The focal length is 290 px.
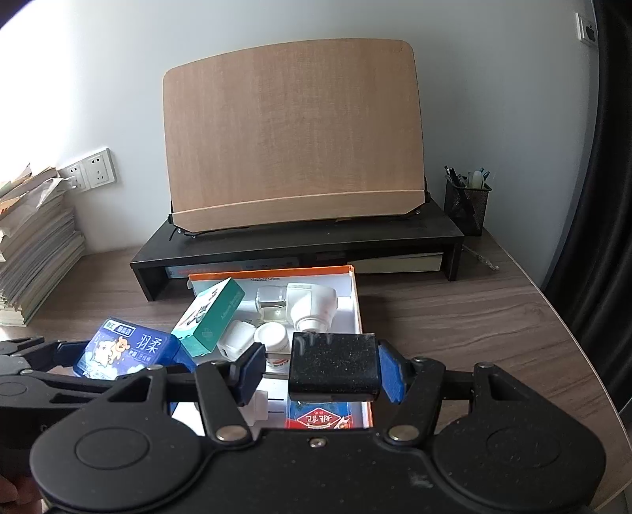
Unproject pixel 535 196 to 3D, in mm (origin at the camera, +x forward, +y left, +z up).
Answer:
(535, -516, 190)

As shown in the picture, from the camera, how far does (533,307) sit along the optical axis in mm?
336

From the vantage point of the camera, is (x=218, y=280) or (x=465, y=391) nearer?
(x=465, y=391)

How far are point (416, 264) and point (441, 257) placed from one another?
39 millimetres

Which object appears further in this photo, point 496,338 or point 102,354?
point 496,338

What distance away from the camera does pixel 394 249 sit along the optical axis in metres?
0.398

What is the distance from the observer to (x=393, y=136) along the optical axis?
1.226ft

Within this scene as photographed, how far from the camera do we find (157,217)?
1.870 feet

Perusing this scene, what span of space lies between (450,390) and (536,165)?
67.2 centimetres

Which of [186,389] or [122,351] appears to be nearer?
[186,389]

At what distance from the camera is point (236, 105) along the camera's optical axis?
0.361m

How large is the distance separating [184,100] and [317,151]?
22.4cm

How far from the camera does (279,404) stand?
25.9 centimetres

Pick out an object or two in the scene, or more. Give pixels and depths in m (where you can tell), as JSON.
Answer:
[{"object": "mesh pen cup", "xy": [467, 205]}, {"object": "wood-grain worktop", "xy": [454, 316], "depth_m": 0.347}, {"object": "wooden book stand", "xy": [292, 146], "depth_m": 0.383}, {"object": "black monitor riser", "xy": [300, 240], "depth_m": 0.381}]

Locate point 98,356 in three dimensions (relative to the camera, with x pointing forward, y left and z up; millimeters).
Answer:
(157, 151, -55)

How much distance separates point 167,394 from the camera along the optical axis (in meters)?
0.076

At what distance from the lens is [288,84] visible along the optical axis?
0.350m

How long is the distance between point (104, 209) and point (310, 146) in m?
0.523
